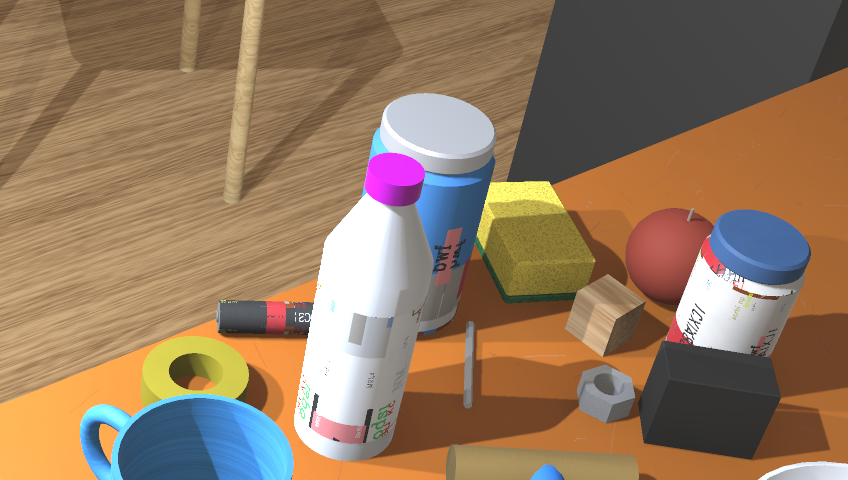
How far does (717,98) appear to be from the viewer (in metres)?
1.813

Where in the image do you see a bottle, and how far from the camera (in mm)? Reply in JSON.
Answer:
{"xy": [366, 316], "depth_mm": 715}

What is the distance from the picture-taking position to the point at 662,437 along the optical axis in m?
0.836

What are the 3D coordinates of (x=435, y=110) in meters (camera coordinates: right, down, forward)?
(0.007, -0.080, 0.828)

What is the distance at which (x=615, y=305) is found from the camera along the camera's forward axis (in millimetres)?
891

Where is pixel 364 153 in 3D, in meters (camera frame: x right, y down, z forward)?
(-0.099, -0.144, 2.221)

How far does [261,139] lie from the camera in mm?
2198

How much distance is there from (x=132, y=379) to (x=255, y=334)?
8.8cm

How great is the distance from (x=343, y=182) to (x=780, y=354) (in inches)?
50.26

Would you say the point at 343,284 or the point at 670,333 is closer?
the point at 343,284

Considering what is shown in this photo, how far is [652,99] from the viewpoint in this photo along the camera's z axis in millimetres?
1898

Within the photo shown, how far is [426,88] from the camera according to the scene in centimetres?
242.5

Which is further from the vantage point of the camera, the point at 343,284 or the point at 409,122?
the point at 409,122

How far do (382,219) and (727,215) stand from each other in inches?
10.45

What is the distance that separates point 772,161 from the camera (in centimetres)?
114.7

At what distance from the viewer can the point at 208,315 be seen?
6.021 feet

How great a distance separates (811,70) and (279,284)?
78.4cm

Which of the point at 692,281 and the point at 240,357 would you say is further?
the point at 692,281
